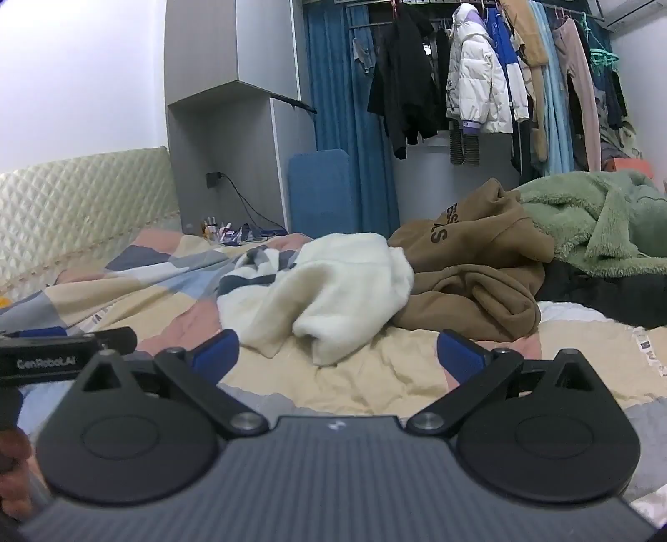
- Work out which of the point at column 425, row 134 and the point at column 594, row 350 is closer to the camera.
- the point at column 594, row 350
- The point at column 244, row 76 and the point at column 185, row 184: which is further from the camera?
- the point at column 185, row 184
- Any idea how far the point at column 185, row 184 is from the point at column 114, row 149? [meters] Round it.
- 0.5 metres
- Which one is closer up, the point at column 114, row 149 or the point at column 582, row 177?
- the point at column 582, row 177
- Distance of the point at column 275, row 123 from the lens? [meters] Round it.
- 1.7 metres
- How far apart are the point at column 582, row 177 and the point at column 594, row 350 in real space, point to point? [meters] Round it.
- 0.5 metres
